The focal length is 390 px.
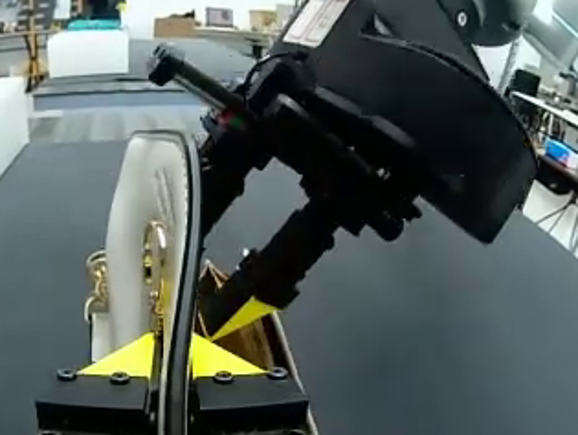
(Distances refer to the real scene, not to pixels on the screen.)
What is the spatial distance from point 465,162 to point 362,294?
375mm

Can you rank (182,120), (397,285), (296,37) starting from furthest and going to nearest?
(182,120)
(397,285)
(296,37)

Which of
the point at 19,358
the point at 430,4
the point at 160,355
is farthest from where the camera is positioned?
the point at 19,358

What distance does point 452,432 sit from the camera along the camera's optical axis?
30.4cm

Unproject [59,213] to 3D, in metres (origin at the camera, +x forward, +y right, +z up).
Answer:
(0.476, -0.318, 0.003)

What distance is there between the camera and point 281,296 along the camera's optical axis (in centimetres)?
18.8

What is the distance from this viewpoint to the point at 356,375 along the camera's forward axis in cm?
35.0

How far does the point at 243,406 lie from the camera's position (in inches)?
2.99

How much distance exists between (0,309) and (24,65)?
5122 mm

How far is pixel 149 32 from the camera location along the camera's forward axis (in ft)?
14.627

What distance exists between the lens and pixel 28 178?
0.541 metres

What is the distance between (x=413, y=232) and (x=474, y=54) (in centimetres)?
49.4

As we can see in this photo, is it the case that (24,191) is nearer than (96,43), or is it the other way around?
(24,191)

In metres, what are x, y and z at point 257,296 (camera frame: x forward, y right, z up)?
(0.186, -0.014, -0.038)

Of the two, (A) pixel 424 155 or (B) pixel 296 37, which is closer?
(A) pixel 424 155

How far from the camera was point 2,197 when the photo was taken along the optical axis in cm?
48.0

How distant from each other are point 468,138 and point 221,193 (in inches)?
4.03

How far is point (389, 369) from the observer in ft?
1.188

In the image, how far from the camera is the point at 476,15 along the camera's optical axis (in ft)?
0.444

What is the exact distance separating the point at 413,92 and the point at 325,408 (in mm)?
288

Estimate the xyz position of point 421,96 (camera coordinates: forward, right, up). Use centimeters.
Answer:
(10.1, 3.8, 3.2)

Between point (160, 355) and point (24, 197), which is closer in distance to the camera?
point (160, 355)

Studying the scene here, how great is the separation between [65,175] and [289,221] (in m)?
0.550
